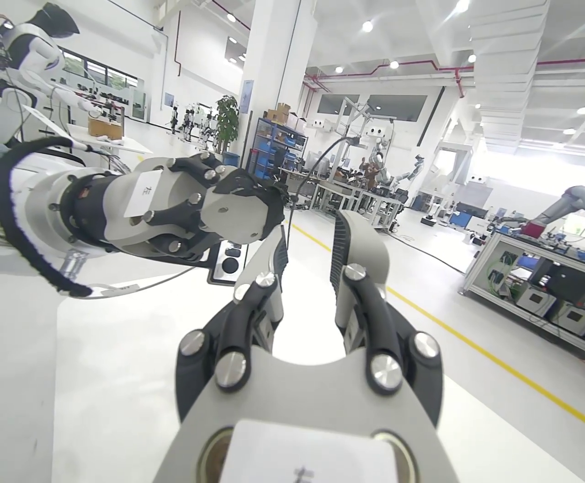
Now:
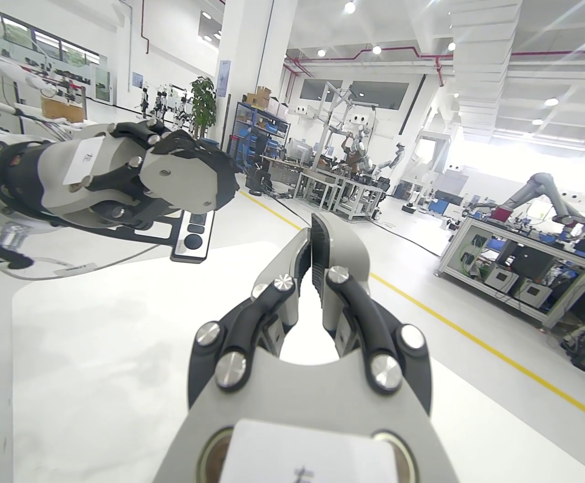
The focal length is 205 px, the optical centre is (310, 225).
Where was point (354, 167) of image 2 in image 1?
[371, 179]
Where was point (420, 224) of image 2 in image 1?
[441, 237]
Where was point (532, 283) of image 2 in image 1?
[573, 307]
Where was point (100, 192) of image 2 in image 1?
[159, 227]
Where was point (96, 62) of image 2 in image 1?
[134, 85]
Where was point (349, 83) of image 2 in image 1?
[366, 98]
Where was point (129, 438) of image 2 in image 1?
[159, 462]
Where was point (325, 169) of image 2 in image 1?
[342, 181]
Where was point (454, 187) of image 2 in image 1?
[477, 199]
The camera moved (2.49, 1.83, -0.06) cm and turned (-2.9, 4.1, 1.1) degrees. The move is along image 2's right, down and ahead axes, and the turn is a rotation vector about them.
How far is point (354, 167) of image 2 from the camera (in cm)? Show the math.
Match in image 1: (371, 179)
Lens distortion: small
With the camera's turn undone = (371, 179) rotated by (2.9, -4.1, -1.1) degrees = (355, 168)
Shift in x = 355 - 354 = 1 px, too small to triangulate
Depth by eye ≈ 420.5 cm
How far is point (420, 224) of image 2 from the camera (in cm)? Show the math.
Match in image 1: (441, 237)
Lens distortion: small
With the camera's turn undone = (441, 237) rotated by (2.9, -4.1, -1.1) degrees = (421, 224)
Shift in x = 421 - 420 = 1 px, too small to triangulate
Depth by eye ≈ 566.0 cm
